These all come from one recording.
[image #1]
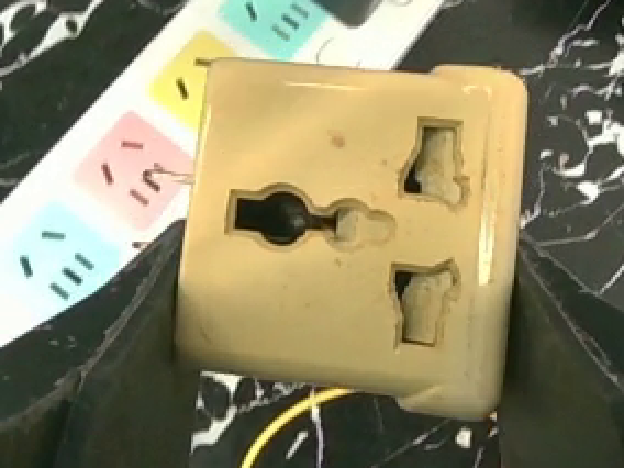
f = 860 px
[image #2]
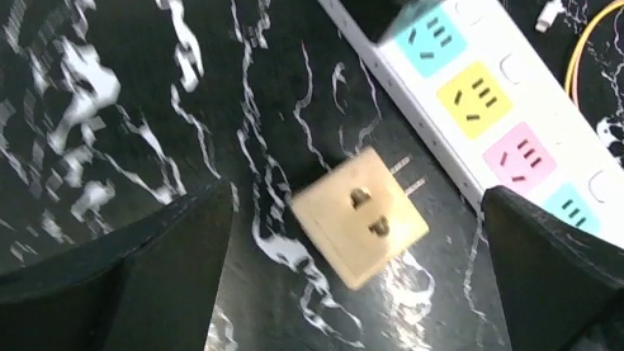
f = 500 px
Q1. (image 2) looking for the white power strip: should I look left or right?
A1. right

